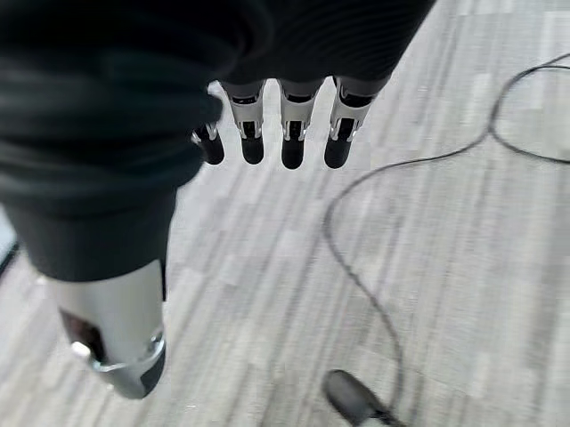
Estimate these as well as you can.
<question>What's the distance from my viewpoint to the surface at column 158, row 373?</question>
<answer>It's about 77 mm away.</answer>
<question>If I drew a straight line from the surface at column 158, row 373 to the surface at column 406, row 286, how long would it be?</question>
<answer>The distance is about 607 mm.</answer>
<question>How far off is the surface at column 402, row 318 from whoever took this picture?</question>
<answer>567 mm from the camera.</answer>
<question>distance from camera to the surface at column 435, row 259?</question>
<answer>593 mm or so.</answer>
<question>Can you tell how far the surface at column 398, row 249 is from the camera?</question>
<answer>Close to 628 mm.</answer>
<question>the camera and the surface at column 406, row 286 less than 900 mm apart? True or false?</question>
<answer>true</answer>
